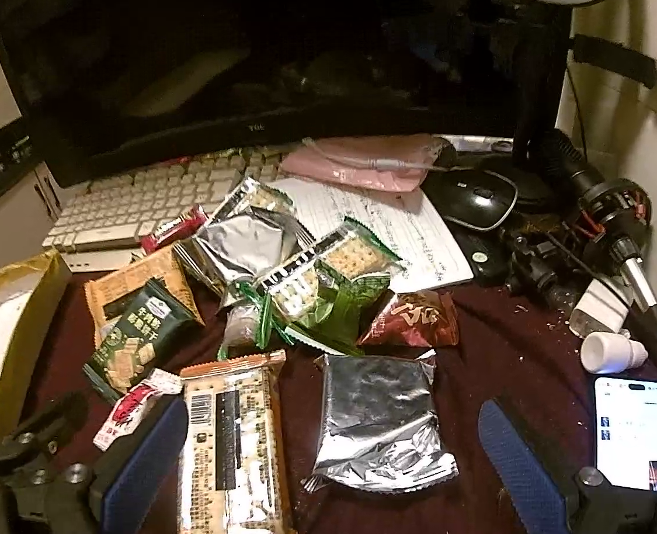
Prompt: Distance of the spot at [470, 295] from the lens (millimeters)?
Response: 251 mm

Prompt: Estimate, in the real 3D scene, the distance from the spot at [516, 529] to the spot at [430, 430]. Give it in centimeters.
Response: 7.3 cm

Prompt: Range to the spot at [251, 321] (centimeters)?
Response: 22.6 cm

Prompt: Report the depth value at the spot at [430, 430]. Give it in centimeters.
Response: 15.7 cm

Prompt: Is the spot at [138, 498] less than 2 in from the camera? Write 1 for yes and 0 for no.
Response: 0

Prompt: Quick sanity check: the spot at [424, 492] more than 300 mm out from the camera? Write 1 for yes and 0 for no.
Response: 0

